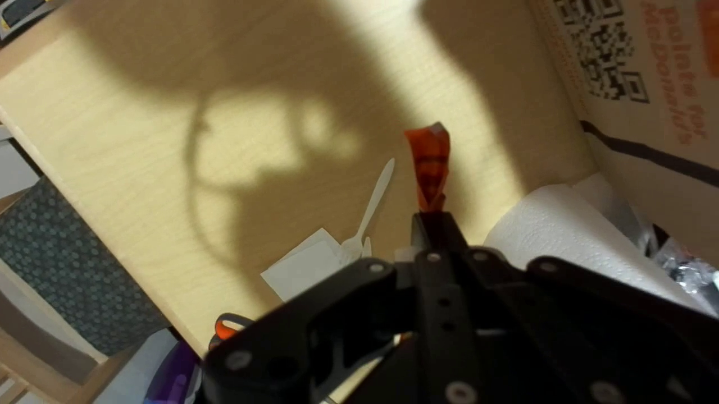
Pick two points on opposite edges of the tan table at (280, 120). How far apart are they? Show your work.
Real size ≈ 51.3 cm
Edges: (72, 203), (533, 21)
Size in the image = √((533 − 72)² + (203 − 21)²) = 496 px
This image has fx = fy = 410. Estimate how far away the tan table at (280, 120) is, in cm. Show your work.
Depth = focal length × real size ÷ size in the image = 410 × 51.3 ÷ 496 = 42.4 cm
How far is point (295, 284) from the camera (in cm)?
49.1
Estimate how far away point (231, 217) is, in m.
0.46
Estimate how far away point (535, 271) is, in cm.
12.1
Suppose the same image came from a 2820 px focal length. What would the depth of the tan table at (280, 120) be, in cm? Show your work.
Depth = focal length × real size ÷ size in the image = 2820 × 51.3 ÷ 496 = 291.7 cm
